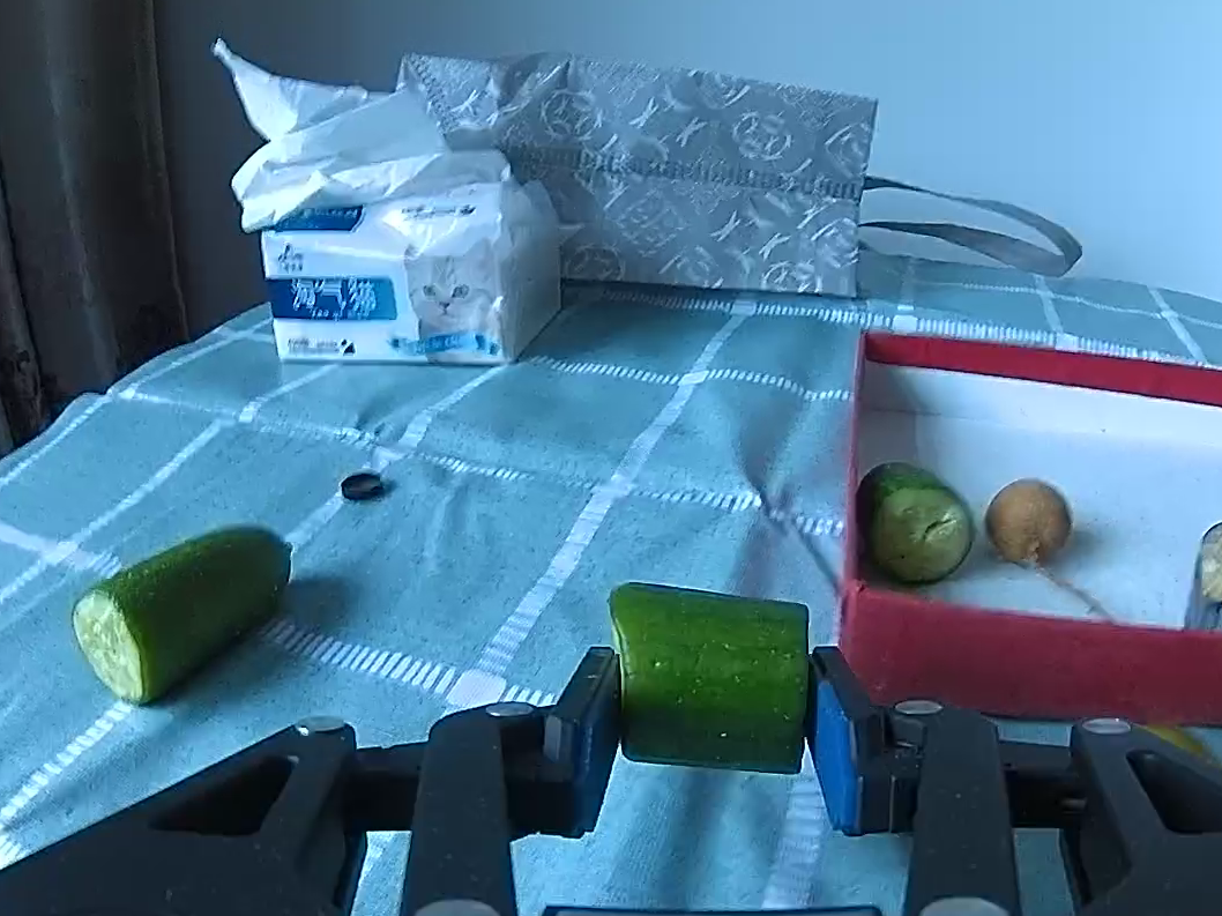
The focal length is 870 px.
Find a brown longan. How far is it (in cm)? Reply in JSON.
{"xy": [1028, 519], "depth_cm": 25.0}
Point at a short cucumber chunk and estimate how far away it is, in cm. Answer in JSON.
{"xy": [709, 694], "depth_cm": 13.3}
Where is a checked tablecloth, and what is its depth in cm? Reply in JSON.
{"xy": [537, 488], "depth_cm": 29.7}
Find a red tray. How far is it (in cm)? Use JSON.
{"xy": [1184, 678], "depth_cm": 18.5}
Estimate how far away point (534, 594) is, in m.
0.248
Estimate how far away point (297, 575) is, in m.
0.249
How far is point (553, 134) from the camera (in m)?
0.471
